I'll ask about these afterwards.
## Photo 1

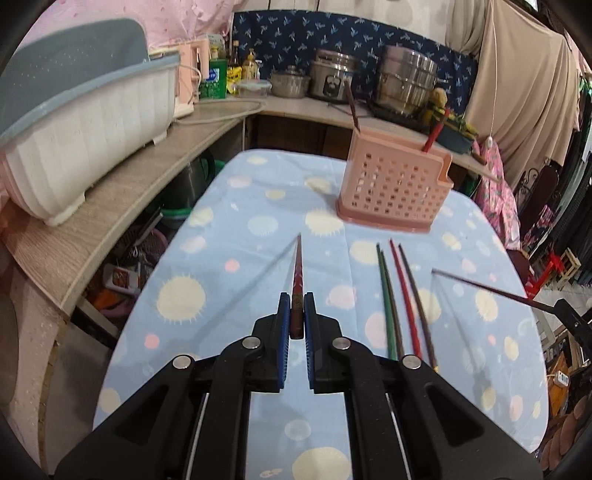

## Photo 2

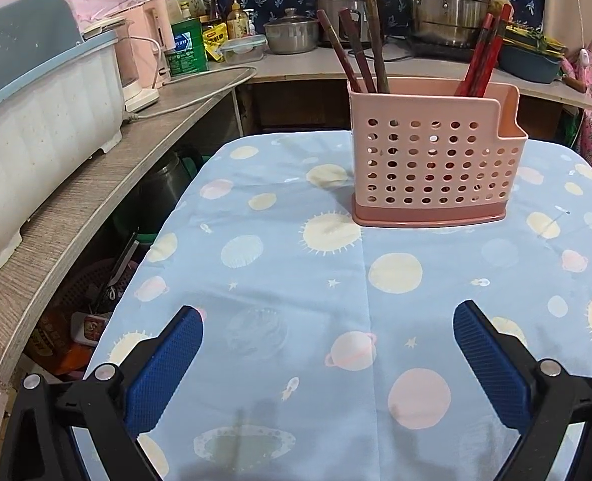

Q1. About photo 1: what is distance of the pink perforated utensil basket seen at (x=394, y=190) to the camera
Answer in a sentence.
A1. The distance between the lens and the pink perforated utensil basket seen at (x=394, y=190) is 324 mm.

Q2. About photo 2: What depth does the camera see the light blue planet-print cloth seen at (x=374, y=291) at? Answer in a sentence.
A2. The distance between the lens and the light blue planet-print cloth seen at (x=374, y=291) is 266 mm.

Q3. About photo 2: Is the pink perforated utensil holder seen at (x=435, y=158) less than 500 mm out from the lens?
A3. Yes

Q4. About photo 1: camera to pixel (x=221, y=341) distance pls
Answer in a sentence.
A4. Relative to the camera, pixel (x=221, y=341) sits at a depth of 213 mm.

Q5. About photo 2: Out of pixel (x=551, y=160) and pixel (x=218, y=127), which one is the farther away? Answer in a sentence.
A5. As for pixel (x=551, y=160) and pixel (x=218, y=127), the farther away is pixel (x=218, y=127).

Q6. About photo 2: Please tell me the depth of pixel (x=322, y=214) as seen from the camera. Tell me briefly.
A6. The photo places pixel (x=322, y=214) at a depth of 349 mm.

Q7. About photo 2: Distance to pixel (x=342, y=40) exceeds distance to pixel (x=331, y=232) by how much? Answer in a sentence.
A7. The depth of pixel (x=342, y=40) minus the depth of pixel (x=331, y=232) comes out to 524 mm.

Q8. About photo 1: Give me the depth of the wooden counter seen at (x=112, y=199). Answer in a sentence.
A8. Relative to the camera, the wooden counter seen at (x=112, y=199) sits at a depth of 250 mm.

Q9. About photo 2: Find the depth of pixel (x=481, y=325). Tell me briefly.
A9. The range from the camera to pixel (x=481, y=325) is 86 mm.

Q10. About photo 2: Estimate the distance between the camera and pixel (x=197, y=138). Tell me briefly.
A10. Measured from the camera, pixel (x=197, y=138) is 779 mm away.

